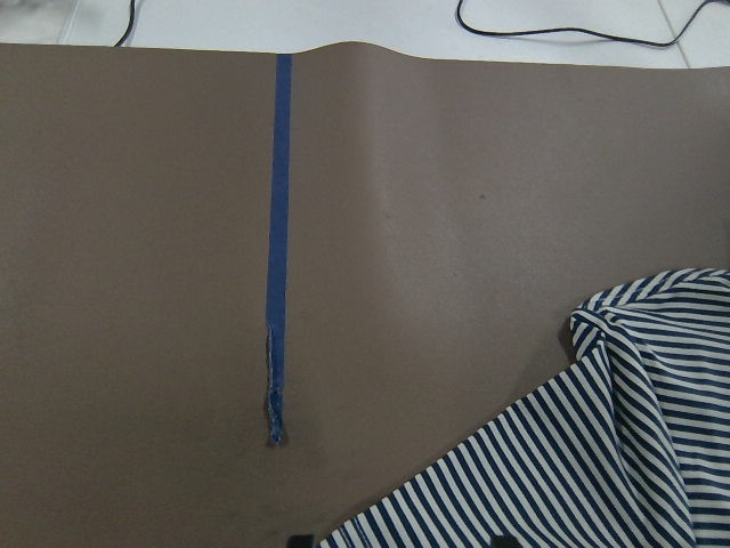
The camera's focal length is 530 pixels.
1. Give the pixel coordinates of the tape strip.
[277, 230]
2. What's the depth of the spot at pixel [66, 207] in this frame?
about 29.3 centimeters
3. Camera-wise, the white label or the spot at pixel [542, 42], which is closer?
not in this picture
